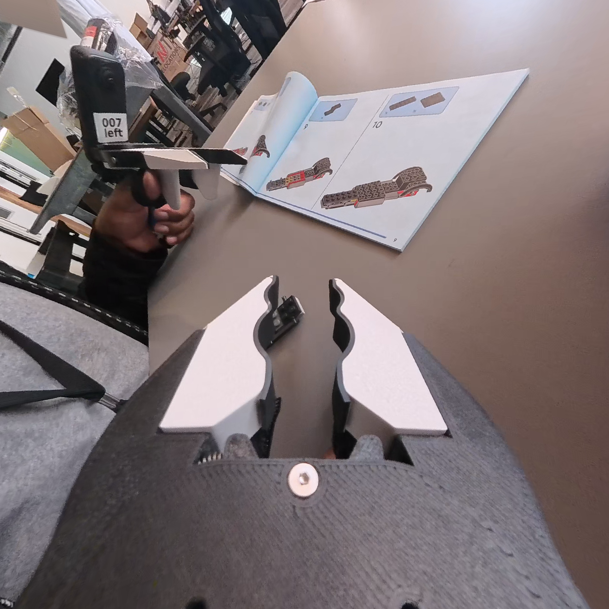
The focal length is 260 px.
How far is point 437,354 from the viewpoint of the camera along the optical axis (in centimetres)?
12.7

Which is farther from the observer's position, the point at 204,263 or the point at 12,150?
the point at 12,150

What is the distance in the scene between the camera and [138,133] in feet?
6.228

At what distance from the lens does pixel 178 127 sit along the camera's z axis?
4.202 meters

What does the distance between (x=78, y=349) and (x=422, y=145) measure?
363mm

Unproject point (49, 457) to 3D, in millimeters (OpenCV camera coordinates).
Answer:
(-196, 118, 197)

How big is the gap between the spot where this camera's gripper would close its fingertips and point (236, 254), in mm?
144

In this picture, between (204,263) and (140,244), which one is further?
(140,244)

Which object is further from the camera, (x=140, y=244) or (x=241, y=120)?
(x=241, y=120)

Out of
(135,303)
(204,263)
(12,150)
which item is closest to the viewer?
(204,263)

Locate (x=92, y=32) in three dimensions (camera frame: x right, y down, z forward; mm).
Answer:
(-924, -1182, 1112)

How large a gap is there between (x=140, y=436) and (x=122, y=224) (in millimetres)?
333

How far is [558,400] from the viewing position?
0.319ft

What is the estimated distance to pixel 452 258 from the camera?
139 millimetres

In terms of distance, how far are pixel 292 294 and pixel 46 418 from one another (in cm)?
22.8

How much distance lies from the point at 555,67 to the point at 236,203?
281 millimetres

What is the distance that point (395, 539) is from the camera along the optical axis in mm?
43

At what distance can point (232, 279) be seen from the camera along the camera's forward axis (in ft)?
0.853

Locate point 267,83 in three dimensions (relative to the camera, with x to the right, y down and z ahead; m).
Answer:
(-0.057, -0.339, 0.392)

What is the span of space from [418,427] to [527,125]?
17.6 cm

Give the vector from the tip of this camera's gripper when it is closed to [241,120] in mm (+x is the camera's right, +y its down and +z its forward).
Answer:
(-98, -276, 251)

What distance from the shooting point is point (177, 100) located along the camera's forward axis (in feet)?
4.544

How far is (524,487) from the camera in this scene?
5.4 centimetres

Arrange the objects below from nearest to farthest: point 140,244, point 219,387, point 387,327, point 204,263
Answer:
point 219,387 → point 387,327 → point 204,263 → point 140,244

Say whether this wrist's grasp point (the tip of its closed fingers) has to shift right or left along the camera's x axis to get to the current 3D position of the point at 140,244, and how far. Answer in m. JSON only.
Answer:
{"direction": "left", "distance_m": 0.214}

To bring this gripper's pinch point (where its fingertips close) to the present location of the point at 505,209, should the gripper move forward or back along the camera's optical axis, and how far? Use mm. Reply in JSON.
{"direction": "back", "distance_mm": 21}

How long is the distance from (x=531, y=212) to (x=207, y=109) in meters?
4.344
